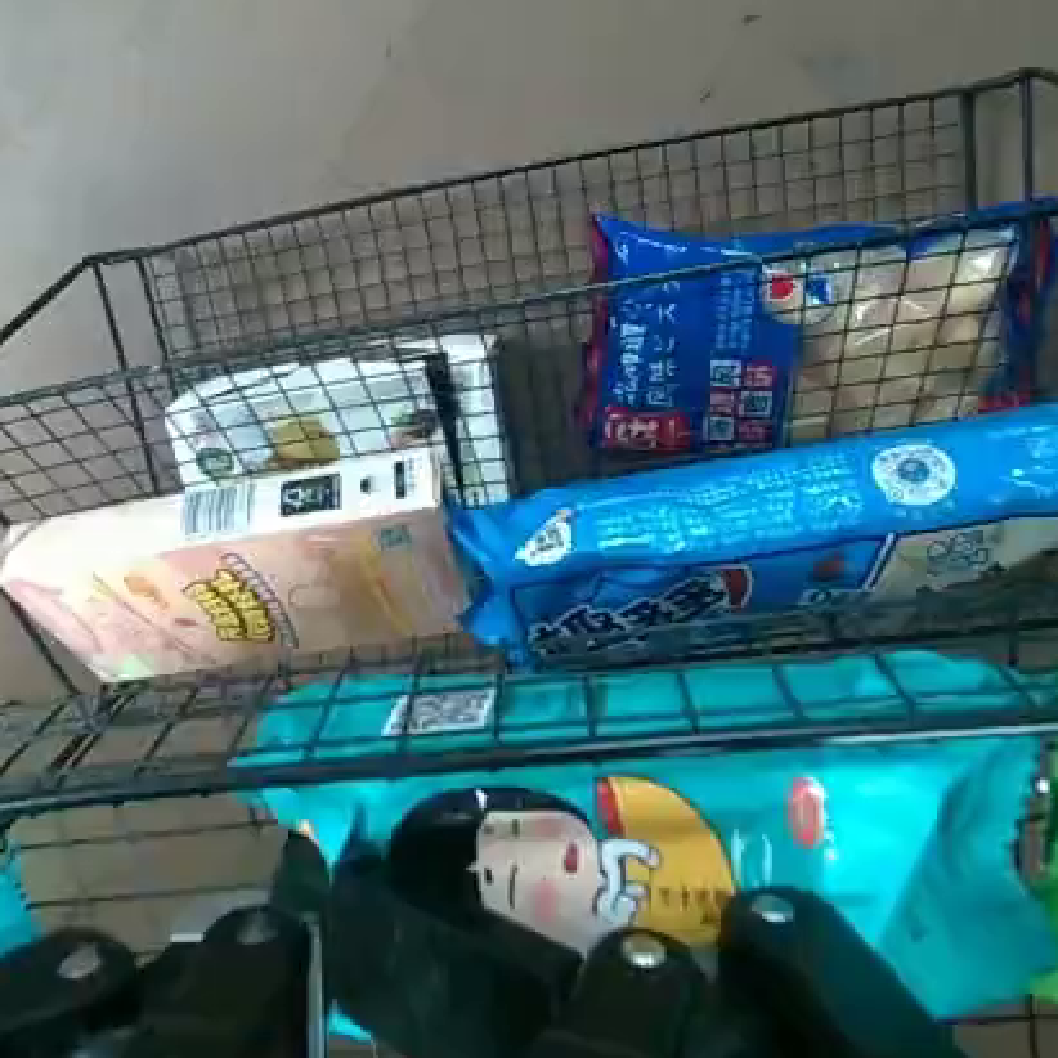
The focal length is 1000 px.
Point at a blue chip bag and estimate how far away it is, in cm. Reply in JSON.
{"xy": [1051, 490], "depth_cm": 28.0}
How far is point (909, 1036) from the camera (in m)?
0.089
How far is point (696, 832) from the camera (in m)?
0.127
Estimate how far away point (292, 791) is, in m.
0.143
